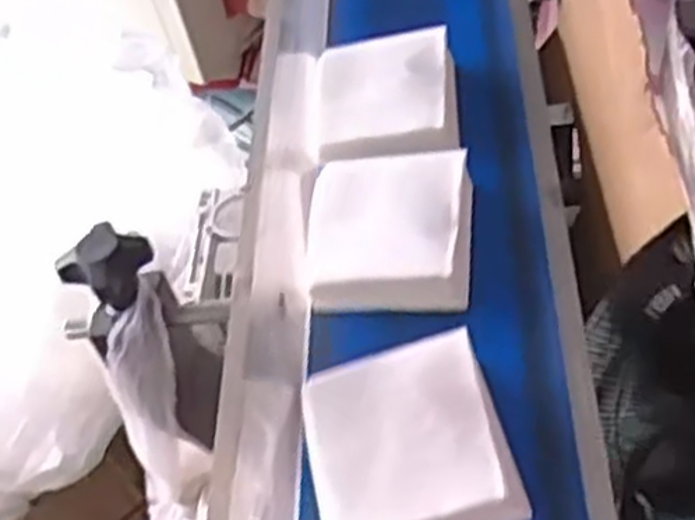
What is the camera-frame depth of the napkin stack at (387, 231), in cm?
60.6
